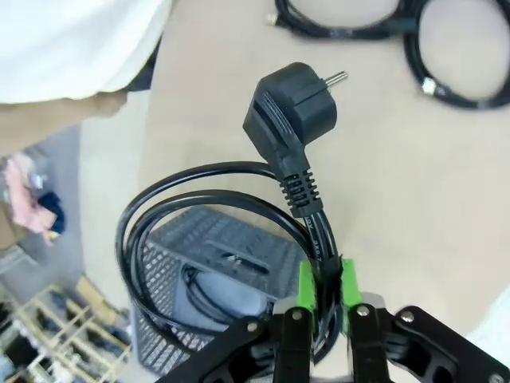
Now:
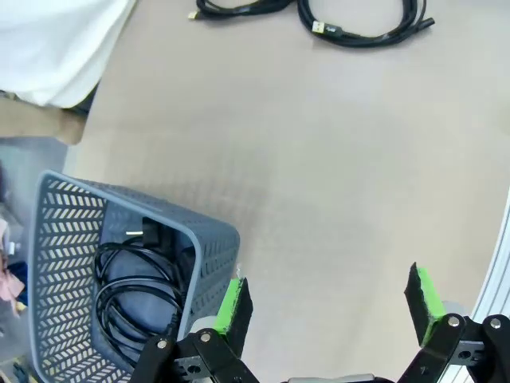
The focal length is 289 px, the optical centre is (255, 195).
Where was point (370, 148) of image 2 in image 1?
[444, 209]
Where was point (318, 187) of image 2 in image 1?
[394, 235]
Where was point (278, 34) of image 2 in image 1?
[379, 70]
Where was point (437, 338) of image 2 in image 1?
on the gripper
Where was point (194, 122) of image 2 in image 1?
hidden
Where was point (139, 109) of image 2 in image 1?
[214, 132]
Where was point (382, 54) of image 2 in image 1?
[479, 117]
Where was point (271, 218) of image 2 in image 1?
[350, 253]
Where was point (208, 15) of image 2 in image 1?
[295, 29]
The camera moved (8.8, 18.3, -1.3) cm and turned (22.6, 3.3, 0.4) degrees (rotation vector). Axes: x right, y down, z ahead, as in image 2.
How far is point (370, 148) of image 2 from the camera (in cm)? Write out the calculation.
In image 1: (444, 209)
Lens distortion: too large to triangulate
Estimated depth ≈ 29.8 cm
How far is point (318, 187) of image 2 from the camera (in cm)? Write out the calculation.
In image 1: (394, 235)
Lens distortion: too large to triangulate
Estimated depth ≈ 31.0 cm
